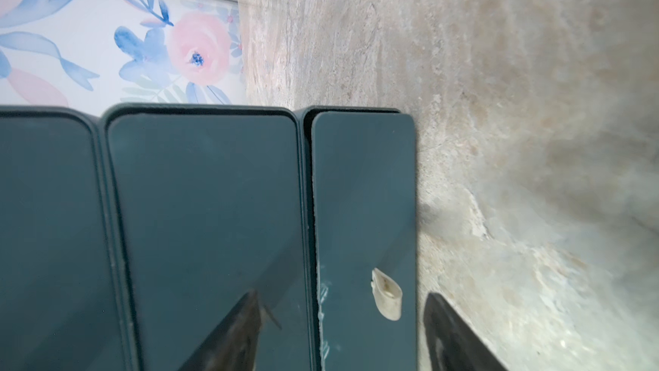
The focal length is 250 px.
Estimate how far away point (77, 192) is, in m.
0.086
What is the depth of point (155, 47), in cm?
51.6
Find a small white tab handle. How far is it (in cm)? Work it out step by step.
Pixel: (386, 293)
Edges: (374, 297), (401, 290)
Size in the image = sqrt((401 - 374)^2 + (297 - 290)^2) = 28 px
Physical size: about 1.6 cm
Depth = focal length * physical size / size in the image = 250 * 1.6 / 28 = 14.3 cm
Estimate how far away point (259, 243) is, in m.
0.120
